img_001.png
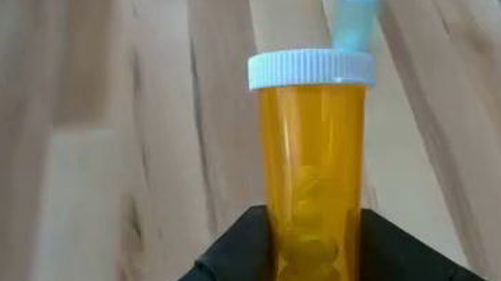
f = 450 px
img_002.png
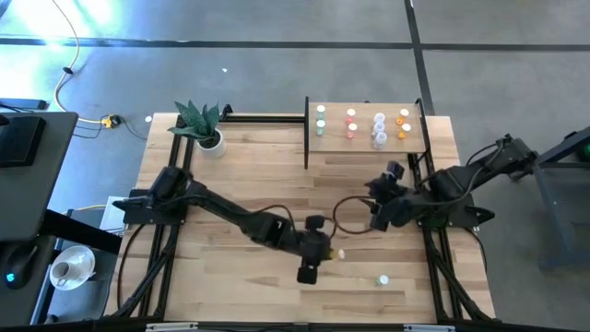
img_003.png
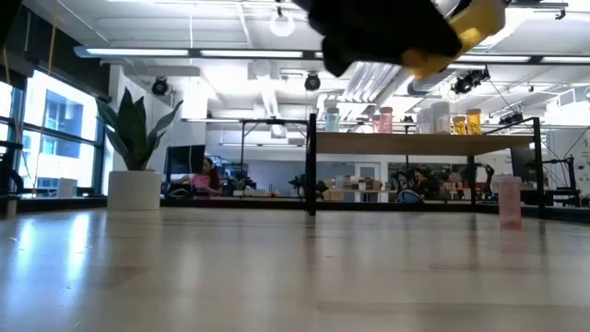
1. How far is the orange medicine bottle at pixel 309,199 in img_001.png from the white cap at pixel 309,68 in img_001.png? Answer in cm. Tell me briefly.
About 2.5 cm apart.
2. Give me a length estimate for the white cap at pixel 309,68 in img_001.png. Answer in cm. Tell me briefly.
My estimate is 2.6 cm.
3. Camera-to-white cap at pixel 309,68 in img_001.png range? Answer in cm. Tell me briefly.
8.6 cm or so.
